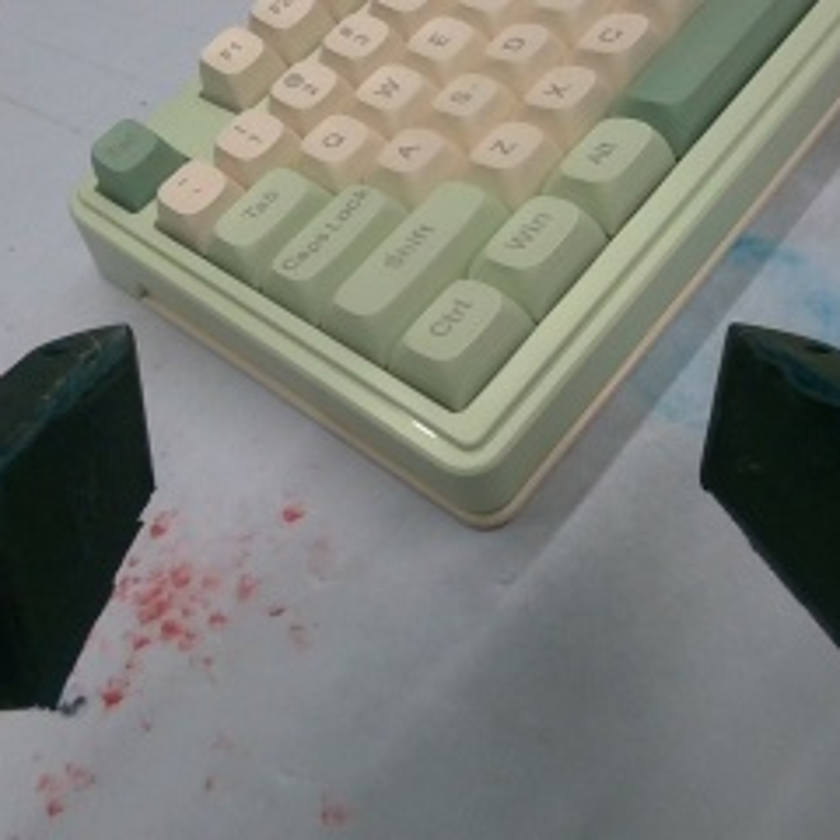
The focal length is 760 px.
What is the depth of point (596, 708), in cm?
12.3
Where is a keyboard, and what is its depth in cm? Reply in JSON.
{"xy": [435, 190], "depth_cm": 15.4}
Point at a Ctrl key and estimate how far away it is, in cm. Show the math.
Location: (456, 344)
Opposite edges: (421, 387), (501, 294)
Span in the image = √((501 − 421)² + (387 − 294)²) = 123 px
Physical span ≈ 2.2 cm
Depth = focal length × physical span ÷ span in the image = 760 × 2.2 ÷ 123 = 13.6 cm
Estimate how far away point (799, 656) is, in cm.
11.8
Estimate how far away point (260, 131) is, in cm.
17.6
